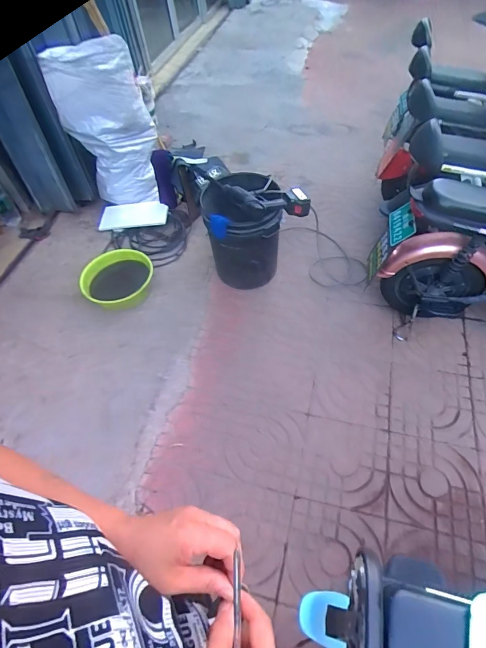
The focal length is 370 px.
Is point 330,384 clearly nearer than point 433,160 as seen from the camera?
No

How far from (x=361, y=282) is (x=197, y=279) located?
0.797m

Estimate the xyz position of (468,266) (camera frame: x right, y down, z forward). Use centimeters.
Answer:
(81.8, -20.8, 134.9)

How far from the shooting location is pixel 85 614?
25.5 cm

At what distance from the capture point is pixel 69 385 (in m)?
1.506

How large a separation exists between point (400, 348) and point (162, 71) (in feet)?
6.908

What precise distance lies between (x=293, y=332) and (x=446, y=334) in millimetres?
662

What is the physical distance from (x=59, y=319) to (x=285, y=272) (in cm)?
109.9

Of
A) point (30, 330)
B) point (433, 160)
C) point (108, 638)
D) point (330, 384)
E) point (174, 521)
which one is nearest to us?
point (108, 638)

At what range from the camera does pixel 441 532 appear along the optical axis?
3.872 ft

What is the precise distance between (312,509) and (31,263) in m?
1.629

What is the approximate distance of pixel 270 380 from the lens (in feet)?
4.955

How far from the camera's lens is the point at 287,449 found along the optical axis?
53.94 inches

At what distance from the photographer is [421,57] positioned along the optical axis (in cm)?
153.6

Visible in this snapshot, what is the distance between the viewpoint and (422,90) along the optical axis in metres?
1.419

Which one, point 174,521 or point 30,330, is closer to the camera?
point 174,521

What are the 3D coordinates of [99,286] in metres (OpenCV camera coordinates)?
(-0.686, -0.181, 1.780)

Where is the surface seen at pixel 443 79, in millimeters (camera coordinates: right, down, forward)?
(934, -1139, 1735)

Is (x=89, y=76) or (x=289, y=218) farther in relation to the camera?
(x=289, y=218)

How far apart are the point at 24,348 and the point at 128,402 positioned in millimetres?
552

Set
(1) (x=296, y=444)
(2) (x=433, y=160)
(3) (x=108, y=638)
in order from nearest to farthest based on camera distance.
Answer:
(3) (x=108, y=638)
(2) (x=433, y=160)
(1) (x=296, y=444)

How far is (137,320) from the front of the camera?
170.0 centimetres

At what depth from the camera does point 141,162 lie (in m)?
1.779
